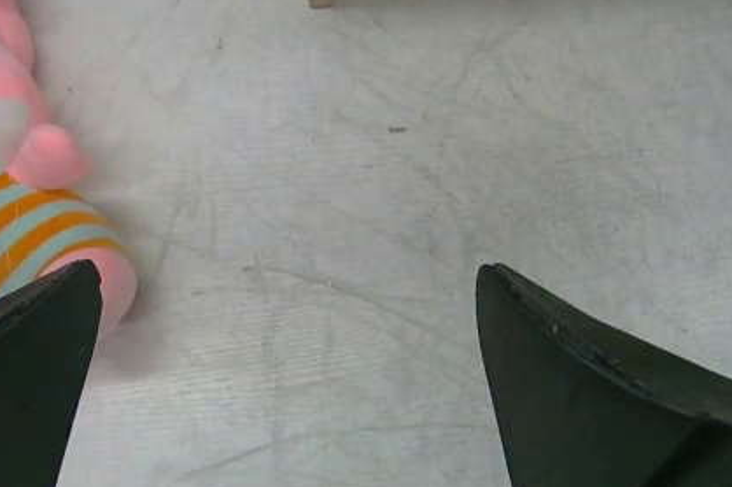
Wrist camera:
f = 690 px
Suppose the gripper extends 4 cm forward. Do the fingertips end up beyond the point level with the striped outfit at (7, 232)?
No
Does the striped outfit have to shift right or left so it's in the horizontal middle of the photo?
Right
